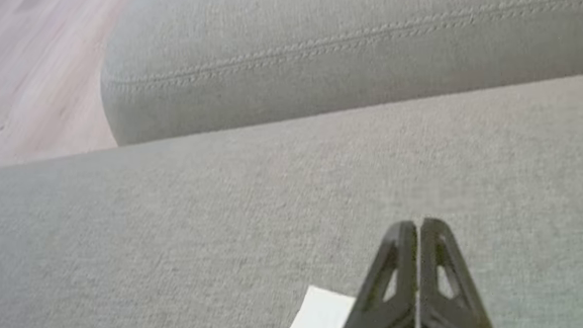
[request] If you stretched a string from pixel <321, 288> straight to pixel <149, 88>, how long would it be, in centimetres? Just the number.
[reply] 30.6
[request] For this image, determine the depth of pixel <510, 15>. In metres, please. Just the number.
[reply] 0.323
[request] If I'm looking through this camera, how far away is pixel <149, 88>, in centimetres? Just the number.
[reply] 45.0
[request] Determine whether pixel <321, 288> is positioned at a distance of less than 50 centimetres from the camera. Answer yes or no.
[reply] Yes
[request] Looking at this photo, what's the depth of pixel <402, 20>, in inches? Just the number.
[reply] 13.9
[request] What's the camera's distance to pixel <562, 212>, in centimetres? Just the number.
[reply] 17.0
